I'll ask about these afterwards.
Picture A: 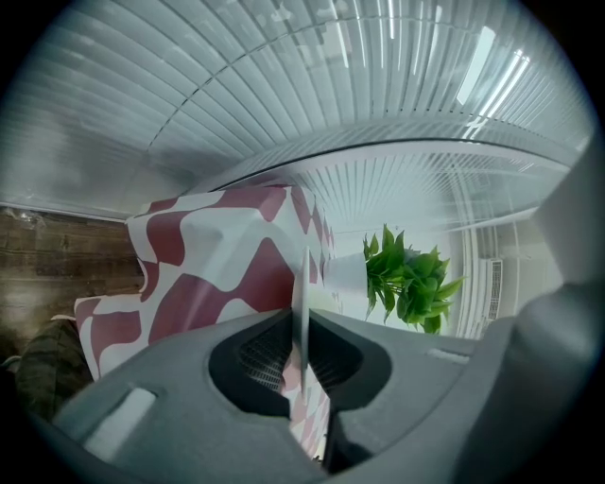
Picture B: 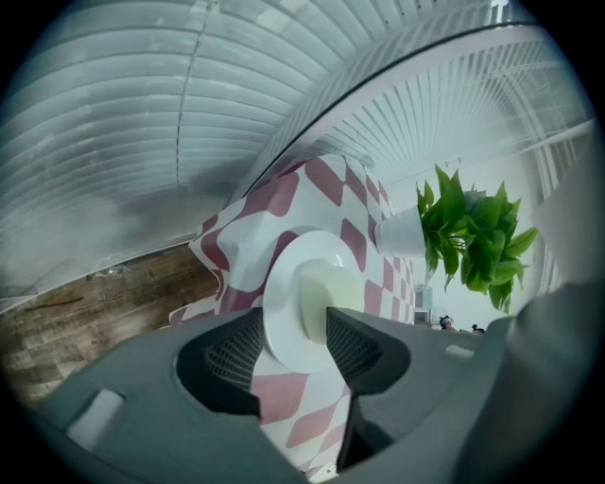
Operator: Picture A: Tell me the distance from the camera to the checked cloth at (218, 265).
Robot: Approx. 0.081 m
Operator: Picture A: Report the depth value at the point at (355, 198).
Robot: Approx. 0.497 m
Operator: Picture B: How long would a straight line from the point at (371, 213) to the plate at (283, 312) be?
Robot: Approx. 0.275 m
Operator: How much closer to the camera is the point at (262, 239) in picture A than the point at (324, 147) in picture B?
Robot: 0.196 m
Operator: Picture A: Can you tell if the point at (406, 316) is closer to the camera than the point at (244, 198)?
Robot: No
